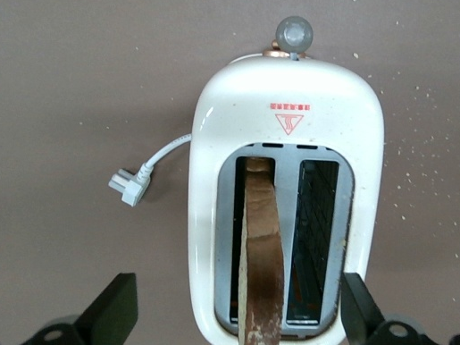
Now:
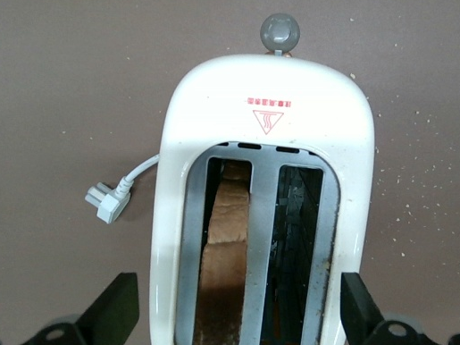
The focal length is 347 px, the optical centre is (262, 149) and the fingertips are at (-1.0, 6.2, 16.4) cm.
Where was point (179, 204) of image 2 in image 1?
[212, 199]
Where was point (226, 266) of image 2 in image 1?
[267, 259]
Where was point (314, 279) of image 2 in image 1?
[333, 254]
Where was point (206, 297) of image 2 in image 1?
[254, 286]
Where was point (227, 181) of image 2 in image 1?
[252, 175]
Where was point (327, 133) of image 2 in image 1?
[342, 131]
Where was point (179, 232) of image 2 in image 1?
[214, 223]
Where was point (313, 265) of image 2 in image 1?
[332, 243]
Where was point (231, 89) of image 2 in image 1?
[255, 96]
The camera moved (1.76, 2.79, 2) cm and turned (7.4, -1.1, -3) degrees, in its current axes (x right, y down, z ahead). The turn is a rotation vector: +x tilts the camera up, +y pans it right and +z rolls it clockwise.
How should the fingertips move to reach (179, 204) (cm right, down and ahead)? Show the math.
Same point in image 1: (212, 199)
Lens distortion: small
With the camera's turn undone = (212, 199) rotated by (-7.4, 1.1, 3) degrees = (214, 243)
Shift in y = 243 - 204 = 39 px
Pixels from centre = 243 - 149 = 94 px
Depth = (focal length · move down - pixels from centre · move ahead) / shift = (347 · 2.79 - 94 · 2) / 39 = (968.13 - 188) / 39 = 780.13 / 39 = 20.0 cm
Right of the camera = (x - centre x) · depth / focal length = (179 - 262) · 20.0 / 347 = -4.8 cm
Down from the camera = (y - centre y) · depth / focal length = (204 - 149) · 20.0 / 347 = 3.2 cm
Offset = (right, down, depth) - fingertips = (-4.8, 3.2, 20.0) - (-1.0, 6.2, 16.4) = (-3.8, -3.0, 3.6) cm
Between the fingers? no
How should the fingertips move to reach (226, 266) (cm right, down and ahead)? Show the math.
Same point in image 1: (267, 259)
Lens distortion: small
With the camera's turn undone = (267, 259) rotated by (-7.4, 1.1, 3) degrees = (267, 311)
Shift in y = 311 - 266 = 45 px
Pixels from centre = 311 - 149 = 162 px
Depth = (focal length · move down - pixels from centre · move ahead) / shift = (347 · 2.79 - 162 · 2) / 45 = (968.13 - 324) / 45 = 644.13 / 45 = 14.3 cm
Right of the camera = (x - centre x) · depth / focal length = (226 - 262) · 14.3 / 347 = -1.5 cm
Down from the camera = (y - centre y) · depth / focal length = (266 - 149) · 14.3 / 347 = 4.8 cm
Offset = (right, down, depth) - fingertips = (-1.5, 4.8, 14.3) - (-1.0, 6.2, 16.4) = (-0.5, -1.4, -2.1) cm
Between the fingers? maybe
